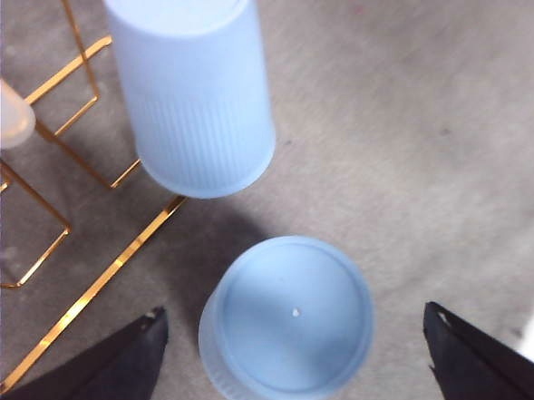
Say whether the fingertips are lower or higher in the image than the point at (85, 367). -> higher
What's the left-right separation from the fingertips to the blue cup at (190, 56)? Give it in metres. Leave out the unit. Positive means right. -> -0.04
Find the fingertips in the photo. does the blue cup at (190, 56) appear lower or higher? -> higher
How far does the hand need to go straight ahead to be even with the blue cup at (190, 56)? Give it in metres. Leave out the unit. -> 0.06
